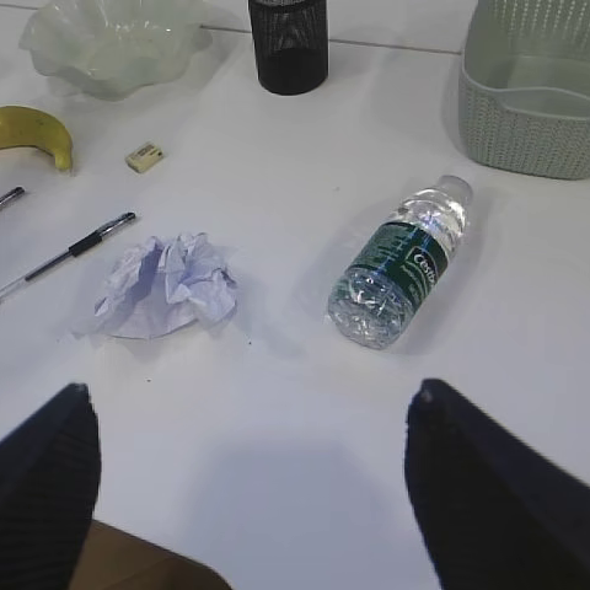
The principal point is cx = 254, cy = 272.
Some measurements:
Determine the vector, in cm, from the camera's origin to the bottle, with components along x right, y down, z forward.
(9.6, 0.6, 42.5)
